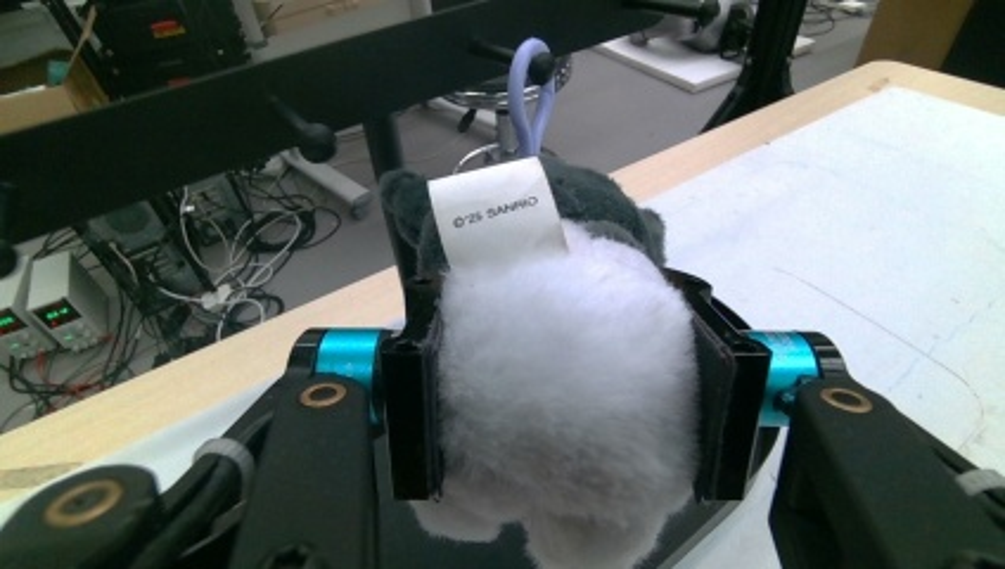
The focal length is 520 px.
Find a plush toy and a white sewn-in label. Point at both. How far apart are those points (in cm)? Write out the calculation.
Plush toy: pixel (567, 368), depth: about 7.6 cm
White sewn-in label: pixel (494, 202), depth: about 8.7 cm
Difference across the image: about 2.9 cm
Depth difference = 8.7 - 7.6 = 1.1 cm
Distance = sqrt(difference across the image^2 + depth difference^2) = sqrt(2.9^2 + 1.1^2) = 3.1 cm
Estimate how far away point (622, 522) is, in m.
0.07
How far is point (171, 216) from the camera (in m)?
1.24
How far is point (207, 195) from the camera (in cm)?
138.5
